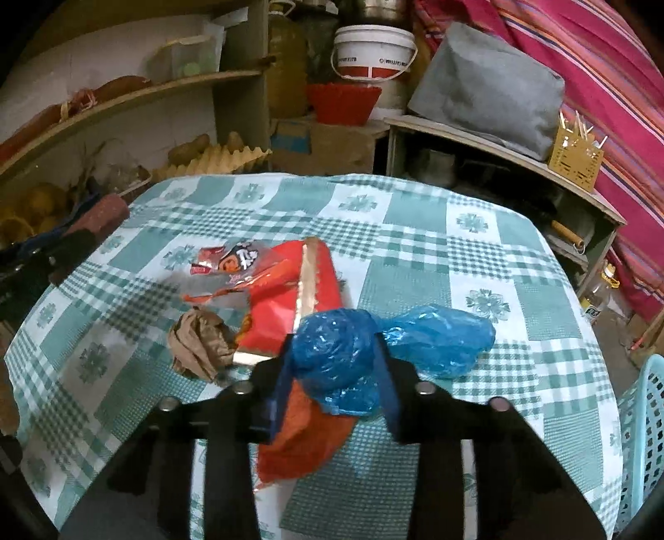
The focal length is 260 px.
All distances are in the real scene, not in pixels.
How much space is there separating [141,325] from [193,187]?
0.949 feet

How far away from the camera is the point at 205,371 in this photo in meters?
0.13

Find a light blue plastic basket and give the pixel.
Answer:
(646,436)

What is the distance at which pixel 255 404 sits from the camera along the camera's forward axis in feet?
0.23

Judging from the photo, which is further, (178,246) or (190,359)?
(178,246)

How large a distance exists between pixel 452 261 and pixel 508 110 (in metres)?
0.60

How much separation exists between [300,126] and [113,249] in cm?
58.1

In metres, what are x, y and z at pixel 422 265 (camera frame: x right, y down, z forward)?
(0.088, -0.007, 0.241)

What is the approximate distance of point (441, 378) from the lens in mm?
151

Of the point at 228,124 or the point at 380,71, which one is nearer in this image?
the point at 380,71

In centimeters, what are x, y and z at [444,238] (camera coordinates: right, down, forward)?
(13.1, -4.1, 28.0)

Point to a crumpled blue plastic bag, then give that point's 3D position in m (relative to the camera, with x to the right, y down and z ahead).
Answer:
(439, 336), at (0.059, 0.035, 0.130)

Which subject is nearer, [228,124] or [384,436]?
[384,436]

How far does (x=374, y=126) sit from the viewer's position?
63.9cm

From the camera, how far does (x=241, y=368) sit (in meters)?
0.16

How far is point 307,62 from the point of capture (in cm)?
70.6

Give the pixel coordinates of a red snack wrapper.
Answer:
(291, 308)

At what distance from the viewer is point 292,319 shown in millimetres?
145

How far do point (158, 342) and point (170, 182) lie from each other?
379 millimetres

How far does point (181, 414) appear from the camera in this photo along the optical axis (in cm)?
6.0

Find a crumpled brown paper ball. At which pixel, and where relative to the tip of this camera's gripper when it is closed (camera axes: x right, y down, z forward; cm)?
(199, 345), offset (-8.2, 0.8, 0.6)

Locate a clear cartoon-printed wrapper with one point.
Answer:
[237,261]
